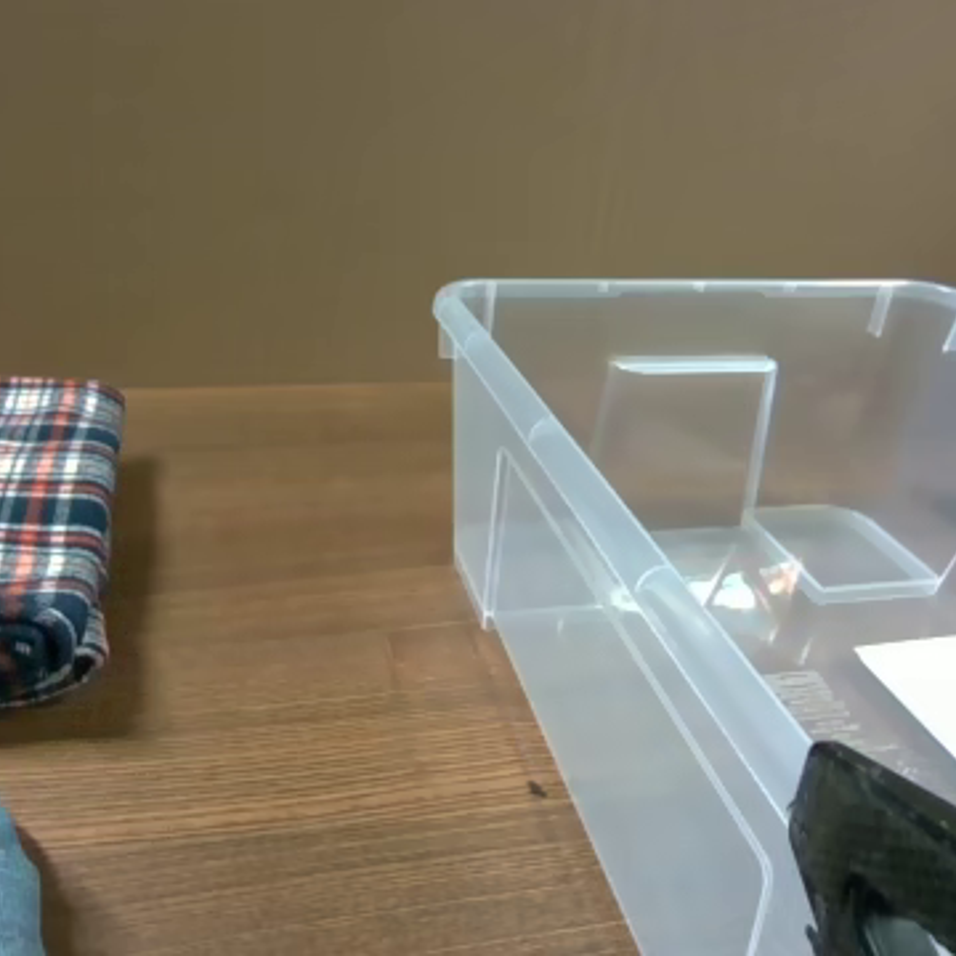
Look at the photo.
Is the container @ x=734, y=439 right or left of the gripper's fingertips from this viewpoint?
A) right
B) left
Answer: A
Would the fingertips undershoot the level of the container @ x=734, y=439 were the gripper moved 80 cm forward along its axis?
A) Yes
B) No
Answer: B
